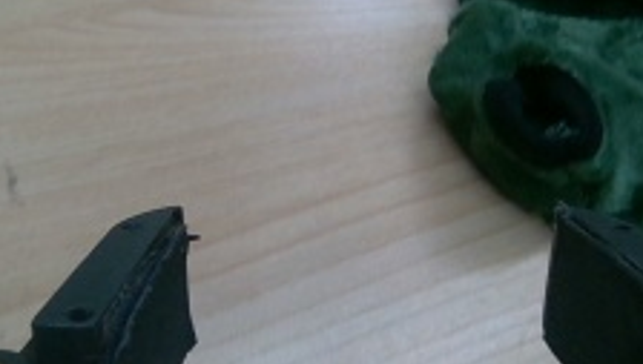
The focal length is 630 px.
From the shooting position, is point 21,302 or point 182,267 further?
point 21,302

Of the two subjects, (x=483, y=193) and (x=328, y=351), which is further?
(x=483, y=193)

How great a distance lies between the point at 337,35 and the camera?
247 mm

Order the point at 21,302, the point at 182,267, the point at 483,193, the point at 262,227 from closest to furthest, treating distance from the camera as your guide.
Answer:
1. the point at 182,267
2. the point at 21,302
3. the point at 262,227
4. the point at 483,193

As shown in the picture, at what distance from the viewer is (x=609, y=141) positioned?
19.8cm

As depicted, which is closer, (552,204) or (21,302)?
(21,302)

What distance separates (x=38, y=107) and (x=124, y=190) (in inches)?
1.77

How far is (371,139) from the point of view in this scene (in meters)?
0.220

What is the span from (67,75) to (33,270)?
0.076 meters

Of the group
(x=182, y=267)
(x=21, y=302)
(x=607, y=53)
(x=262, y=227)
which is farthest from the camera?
(x=607, y=53)

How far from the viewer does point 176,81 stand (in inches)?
8.73

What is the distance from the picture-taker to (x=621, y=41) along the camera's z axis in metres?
0.241

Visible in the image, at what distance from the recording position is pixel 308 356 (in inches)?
6.75

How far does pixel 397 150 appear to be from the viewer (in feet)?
0.715

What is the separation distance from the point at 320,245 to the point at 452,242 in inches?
1.68

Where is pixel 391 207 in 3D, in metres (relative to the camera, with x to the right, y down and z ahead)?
(0.023, 0.009, 0.204)

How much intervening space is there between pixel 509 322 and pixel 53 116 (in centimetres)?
16.0

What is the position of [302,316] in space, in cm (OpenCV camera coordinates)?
(-0.5, 3.9, 17.8)

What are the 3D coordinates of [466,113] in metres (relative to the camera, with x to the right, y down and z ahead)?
(0.048, -0.023, 0.209)

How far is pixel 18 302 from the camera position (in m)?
0.168

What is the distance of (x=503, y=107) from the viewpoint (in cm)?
18.4
